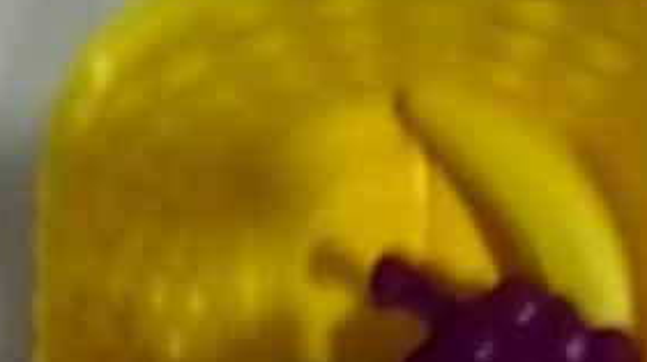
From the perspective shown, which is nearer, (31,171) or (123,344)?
(123,344)

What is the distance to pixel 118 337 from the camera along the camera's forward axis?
0.24 m

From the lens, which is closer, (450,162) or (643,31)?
(643,31)

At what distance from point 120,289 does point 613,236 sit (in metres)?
0.15

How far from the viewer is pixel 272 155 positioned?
299mm

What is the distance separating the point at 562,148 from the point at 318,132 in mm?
82

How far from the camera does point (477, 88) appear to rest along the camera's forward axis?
286 mm

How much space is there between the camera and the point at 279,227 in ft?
0.99

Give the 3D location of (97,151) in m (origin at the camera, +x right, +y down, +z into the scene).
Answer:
(-0.058, -0.008, 0.224)

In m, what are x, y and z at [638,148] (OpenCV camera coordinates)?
(0.095, -0.010, 0.257)

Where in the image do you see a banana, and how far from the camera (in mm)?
[530, 199], 284 mm

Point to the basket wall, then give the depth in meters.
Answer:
[210,118], 0.269 meters

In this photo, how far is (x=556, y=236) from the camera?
28.2 centimetres

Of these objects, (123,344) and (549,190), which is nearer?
(123,344)

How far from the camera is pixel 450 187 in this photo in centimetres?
30.1

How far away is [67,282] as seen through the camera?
20.9 cm

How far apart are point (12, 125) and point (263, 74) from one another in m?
0.12

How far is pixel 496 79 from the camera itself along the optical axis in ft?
0.91

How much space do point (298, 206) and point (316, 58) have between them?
57 millimetres
